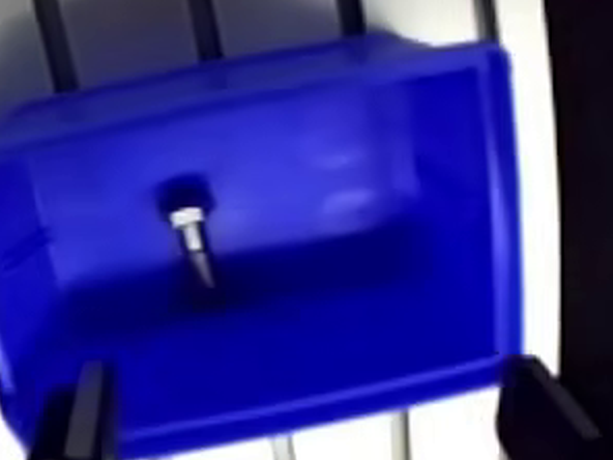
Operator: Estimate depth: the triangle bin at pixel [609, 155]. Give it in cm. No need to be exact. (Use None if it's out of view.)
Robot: None
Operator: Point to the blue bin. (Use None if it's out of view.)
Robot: [481, 202]
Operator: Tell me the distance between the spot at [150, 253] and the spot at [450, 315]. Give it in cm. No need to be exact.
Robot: It's about 11 centimetres.
